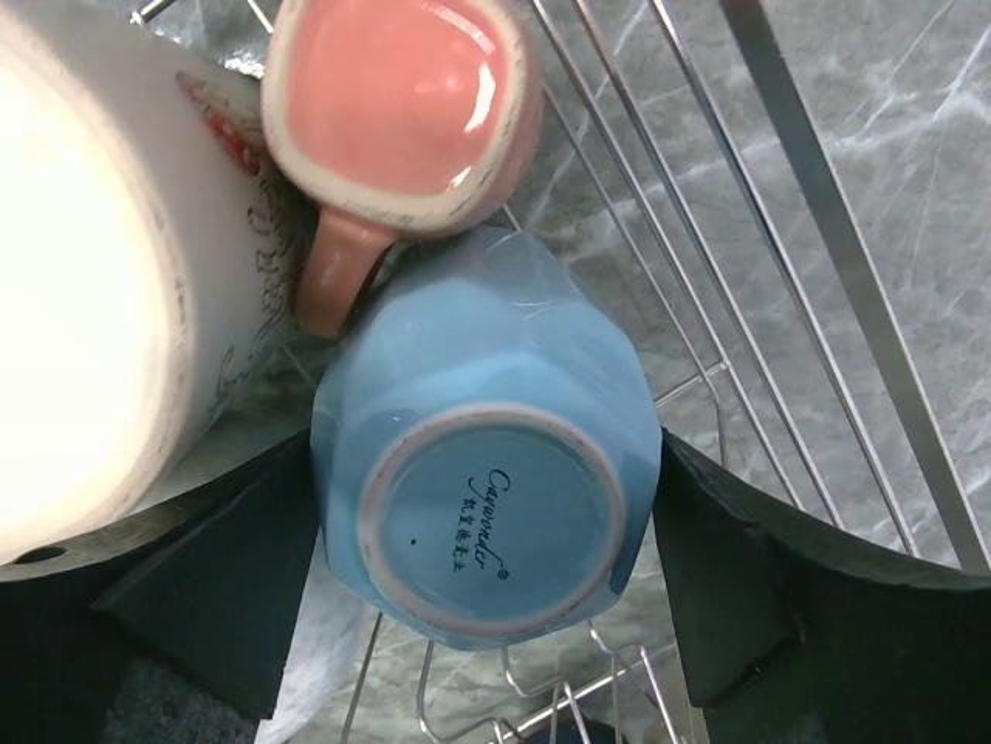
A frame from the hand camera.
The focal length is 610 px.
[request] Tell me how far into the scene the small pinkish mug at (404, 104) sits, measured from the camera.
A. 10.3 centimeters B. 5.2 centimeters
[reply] A
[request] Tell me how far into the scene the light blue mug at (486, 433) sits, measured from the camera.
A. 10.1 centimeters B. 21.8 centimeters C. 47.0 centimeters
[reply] A
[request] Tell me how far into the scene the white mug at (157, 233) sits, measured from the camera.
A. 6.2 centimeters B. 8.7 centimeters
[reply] B
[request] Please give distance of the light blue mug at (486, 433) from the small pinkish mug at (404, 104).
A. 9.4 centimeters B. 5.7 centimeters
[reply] B
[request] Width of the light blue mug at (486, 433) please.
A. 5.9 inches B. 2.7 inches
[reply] B
